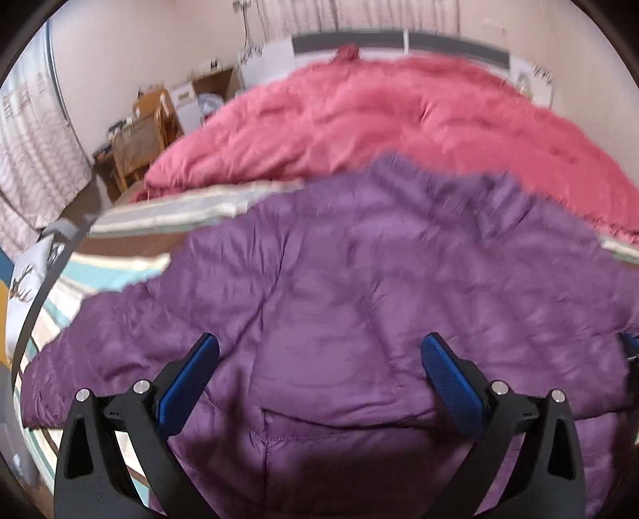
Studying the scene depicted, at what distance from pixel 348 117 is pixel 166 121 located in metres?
1.63

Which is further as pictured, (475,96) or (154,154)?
(154,154)

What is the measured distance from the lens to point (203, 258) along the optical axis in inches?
7.50

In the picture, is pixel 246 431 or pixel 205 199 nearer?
pixel 246 431

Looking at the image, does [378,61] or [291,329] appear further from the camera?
[378,61]

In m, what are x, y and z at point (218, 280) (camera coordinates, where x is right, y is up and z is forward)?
(-0.078, -0.010, 0.177)

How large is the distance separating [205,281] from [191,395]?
11.6 cm

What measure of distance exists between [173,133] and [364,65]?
137.1 centimetres

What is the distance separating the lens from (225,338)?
0.488ft

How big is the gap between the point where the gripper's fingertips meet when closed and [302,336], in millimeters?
10

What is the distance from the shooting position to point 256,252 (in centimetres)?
18.9

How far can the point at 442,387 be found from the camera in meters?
0.08

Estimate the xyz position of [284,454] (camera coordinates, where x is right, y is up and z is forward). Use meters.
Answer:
(-0.019, -0.103, 0.103)

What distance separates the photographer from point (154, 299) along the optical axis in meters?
0.18

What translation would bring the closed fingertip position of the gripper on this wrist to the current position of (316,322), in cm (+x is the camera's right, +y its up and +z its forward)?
(-0.2, 0.3, 0.7)

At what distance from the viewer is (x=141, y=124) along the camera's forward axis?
0.83 metres

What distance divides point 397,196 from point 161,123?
1.20m

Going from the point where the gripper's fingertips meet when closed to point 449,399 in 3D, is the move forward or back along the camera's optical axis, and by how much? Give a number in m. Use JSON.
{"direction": "back", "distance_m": 0.056}

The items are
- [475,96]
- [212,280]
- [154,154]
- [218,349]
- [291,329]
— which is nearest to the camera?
[218,349]

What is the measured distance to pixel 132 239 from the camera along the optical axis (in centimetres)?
29.9

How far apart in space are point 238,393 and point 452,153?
0.37 metres

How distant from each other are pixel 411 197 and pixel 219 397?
220 mm

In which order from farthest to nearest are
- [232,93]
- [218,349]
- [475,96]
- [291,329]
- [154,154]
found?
[232,93] → [154,154] → [475,96] → [291,329] → [218,349]

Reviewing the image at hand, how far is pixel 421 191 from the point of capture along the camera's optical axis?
0.20 meters

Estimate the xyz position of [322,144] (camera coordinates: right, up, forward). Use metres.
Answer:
(0.005, 0.178, 0.323)

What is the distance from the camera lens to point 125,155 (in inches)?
35.75

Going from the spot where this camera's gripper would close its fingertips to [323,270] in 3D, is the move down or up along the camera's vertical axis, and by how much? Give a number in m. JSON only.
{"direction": "up", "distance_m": 0.032}
